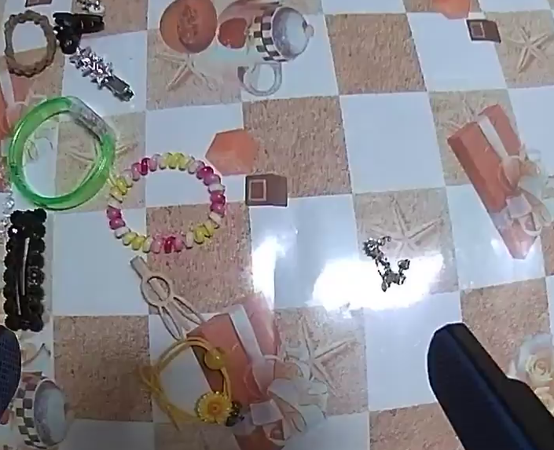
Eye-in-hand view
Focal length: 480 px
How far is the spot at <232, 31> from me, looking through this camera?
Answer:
322 millimeters
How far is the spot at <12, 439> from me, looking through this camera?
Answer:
263 millimeters
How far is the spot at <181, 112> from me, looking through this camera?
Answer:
309 millimeters
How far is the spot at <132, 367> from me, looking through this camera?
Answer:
276 millimeters
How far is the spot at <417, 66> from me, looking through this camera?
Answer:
317 millimeters
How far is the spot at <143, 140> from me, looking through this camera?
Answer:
305 millimeters
